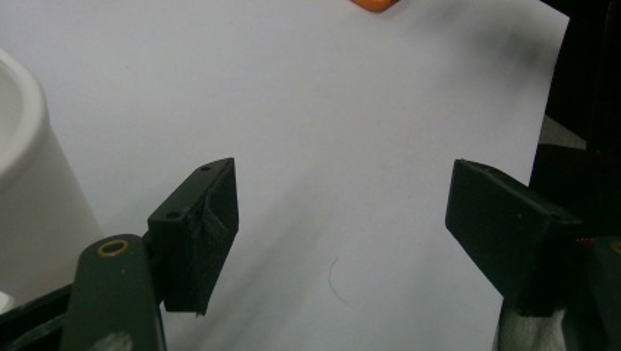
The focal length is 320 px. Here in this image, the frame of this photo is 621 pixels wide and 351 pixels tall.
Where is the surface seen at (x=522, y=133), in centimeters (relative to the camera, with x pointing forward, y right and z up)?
(25.7, 17.2, 3.4)

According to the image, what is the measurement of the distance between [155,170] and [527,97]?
0.316m

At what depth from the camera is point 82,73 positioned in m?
0.182

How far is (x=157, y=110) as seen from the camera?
18.1cm

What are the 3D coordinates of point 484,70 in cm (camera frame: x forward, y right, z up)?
(29.8, 16.4, 9.9)

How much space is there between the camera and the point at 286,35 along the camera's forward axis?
9.97 inches

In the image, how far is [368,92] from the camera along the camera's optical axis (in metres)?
0.238

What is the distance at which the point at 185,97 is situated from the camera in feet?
0.628

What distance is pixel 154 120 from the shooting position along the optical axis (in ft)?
0.579

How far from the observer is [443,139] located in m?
0.229

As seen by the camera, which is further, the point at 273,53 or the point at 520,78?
the point at 520,78

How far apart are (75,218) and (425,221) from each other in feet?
0.543

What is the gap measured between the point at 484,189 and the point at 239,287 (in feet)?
0.345

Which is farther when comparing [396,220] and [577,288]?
[396,220]

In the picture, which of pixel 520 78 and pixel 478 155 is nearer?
pixel 478 155

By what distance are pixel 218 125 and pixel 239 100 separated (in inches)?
0.99

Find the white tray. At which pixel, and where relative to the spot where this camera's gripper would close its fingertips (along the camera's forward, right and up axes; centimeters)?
[30, 182], offset (-5.3, -6.2, 0.1)

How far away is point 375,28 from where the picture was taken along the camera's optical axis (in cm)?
29.3
